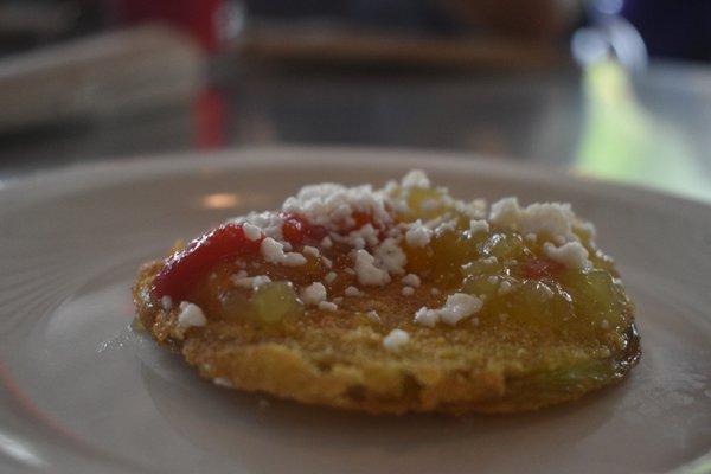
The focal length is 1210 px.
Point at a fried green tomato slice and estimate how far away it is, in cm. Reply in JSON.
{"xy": [403, 319], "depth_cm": 20.2}
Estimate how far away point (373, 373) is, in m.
0.19
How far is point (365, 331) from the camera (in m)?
0.20
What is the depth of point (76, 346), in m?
0.21
